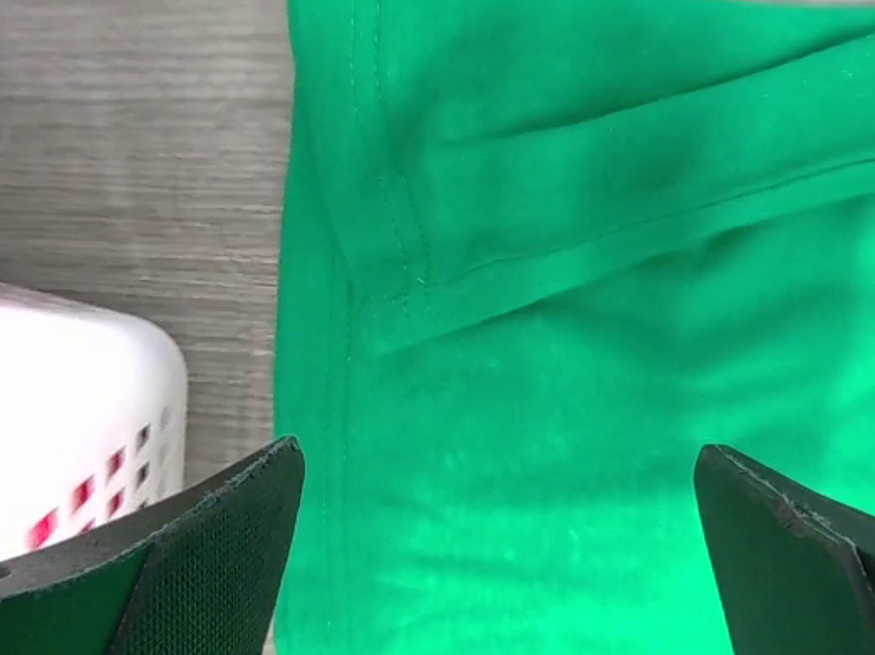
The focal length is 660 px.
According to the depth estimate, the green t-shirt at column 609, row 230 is 15.8 cm from the camera.
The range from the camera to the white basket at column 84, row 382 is 13.7 cm.
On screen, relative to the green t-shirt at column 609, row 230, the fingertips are lower.
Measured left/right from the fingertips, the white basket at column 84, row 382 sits 8.8 cm to the left.
